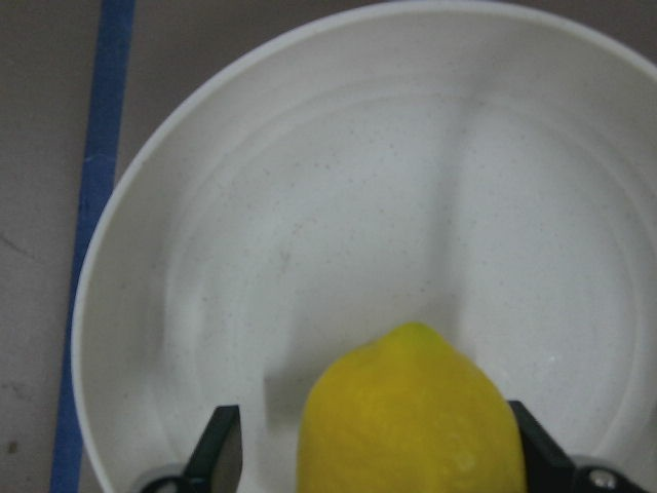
How much distance separates the camera from the spot at (58, 23)?

Somewhere near 14.2 centimeters.

Does this frame include the lemon? (Y/N)

Y

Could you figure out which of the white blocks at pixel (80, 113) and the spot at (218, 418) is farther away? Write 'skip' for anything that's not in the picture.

skip

Estimate the distance that separates the spot at (162, 462) and the spot at (600, 213).

I'd say 15.5 centimeters.

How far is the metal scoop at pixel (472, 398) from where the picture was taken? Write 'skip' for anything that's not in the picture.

skip

